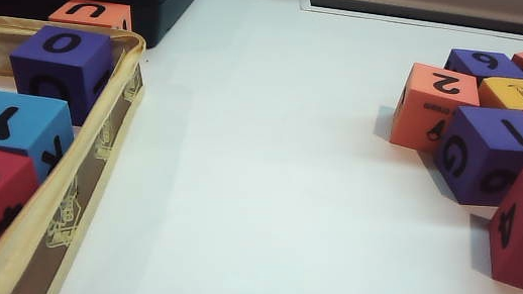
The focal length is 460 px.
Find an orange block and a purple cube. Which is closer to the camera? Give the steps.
Orange block: at (435, 90), depth ≈ 34.6 cm
Purple cube: at (489, 143), depth ≈ 29.8 cm
Comparison: 29.8 < 34.6
Closer to the camera: purple cube
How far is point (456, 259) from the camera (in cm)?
28.3
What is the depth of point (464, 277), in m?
0.271
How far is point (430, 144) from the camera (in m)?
0.364
